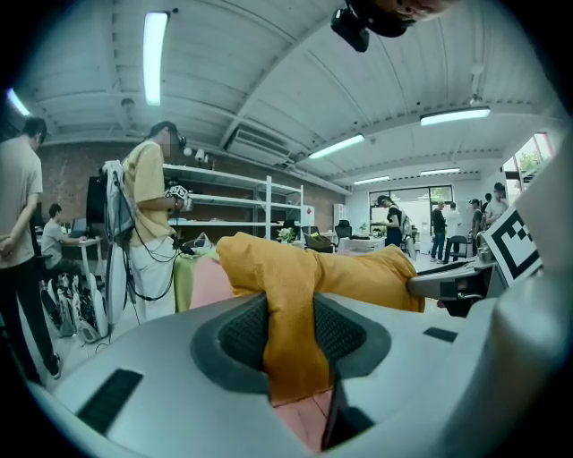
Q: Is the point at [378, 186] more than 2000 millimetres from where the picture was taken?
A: yes
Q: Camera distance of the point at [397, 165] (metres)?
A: 3.156 metres
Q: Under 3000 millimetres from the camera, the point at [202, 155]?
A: yes
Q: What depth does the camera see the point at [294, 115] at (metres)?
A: 1.935 metres
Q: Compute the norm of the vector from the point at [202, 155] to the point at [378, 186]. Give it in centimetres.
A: 598.6 centimetres
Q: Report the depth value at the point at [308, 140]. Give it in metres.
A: 2.695 metres
